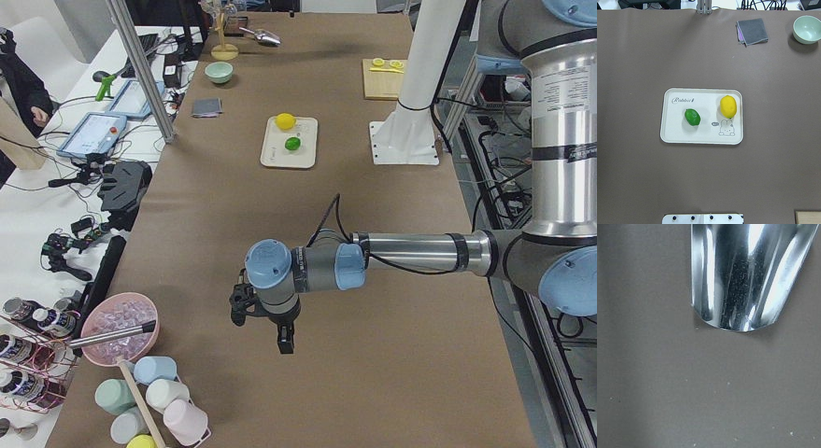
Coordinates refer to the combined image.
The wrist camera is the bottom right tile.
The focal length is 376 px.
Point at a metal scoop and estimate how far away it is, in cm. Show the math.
Position in the image: (756, 242)
Edges: (690, 246), (810, 246)
Size in the image = 810 - 690 = 120 px
True size: about 9.2 cm
Distance = focal length * true size / size in the image = 376 * 9.2 / 120 = 28.8 cm
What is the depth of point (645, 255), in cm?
31.8
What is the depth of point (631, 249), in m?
0.318
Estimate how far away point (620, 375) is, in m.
0.324
